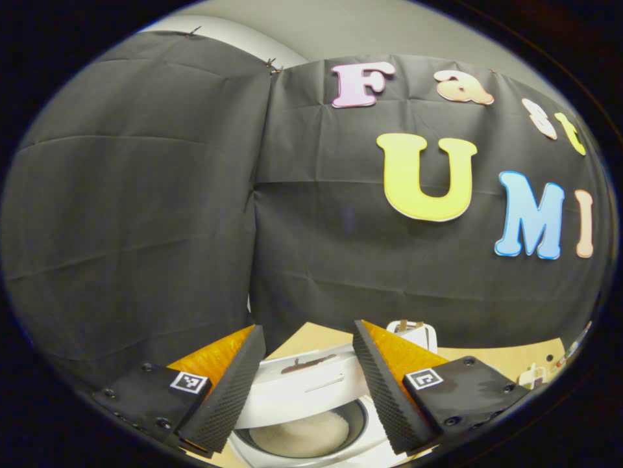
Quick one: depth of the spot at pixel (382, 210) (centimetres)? about 55.0 centimetres
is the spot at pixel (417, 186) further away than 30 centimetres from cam yes
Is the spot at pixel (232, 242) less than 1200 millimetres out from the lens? yes
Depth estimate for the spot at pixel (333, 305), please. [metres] about 0.688 metres
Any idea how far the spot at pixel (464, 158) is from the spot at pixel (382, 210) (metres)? about 0.295 metres
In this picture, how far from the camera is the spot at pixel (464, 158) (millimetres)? about 396 millimetres
